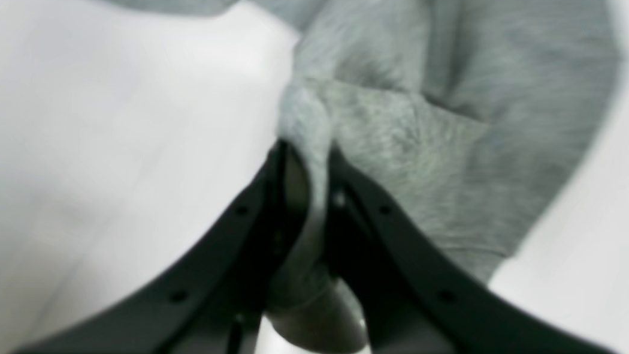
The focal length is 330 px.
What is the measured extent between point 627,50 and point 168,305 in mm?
324

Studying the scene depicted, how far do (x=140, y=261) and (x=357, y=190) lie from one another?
0.18m

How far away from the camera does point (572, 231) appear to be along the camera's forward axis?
218mm

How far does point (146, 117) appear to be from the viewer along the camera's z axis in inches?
8.86

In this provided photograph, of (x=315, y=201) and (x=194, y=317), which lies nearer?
(x=194, y=317)

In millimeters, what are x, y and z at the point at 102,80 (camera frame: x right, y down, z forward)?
(-148, -67, 228)

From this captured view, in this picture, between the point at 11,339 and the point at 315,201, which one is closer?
the point at 315,201

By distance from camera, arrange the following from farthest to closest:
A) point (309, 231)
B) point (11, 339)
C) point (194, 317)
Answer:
point (11, 339)
point (309, 231)
point (194, 317)

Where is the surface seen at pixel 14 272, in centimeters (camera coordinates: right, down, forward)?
(-20.1, 6.4, 21.6)

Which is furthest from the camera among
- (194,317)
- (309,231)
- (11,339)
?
(11,339)

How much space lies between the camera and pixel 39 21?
0.23m

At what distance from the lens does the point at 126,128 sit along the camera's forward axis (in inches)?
8.83

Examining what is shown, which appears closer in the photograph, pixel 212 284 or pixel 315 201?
pixel 212 284

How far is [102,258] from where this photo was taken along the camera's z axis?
0.22 metres

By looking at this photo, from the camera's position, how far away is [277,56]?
0.23 meters

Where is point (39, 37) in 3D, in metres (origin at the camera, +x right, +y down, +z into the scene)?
(-0.195, -0.099, 0.230)

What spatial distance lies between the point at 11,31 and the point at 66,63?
0.158 feet

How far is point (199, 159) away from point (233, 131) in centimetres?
3.0

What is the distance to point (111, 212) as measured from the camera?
219 mm

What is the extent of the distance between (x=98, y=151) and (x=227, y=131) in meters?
0.09

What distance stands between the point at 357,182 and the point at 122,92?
204 millimetres

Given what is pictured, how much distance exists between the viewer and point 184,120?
225mm

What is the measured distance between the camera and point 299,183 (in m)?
0.10
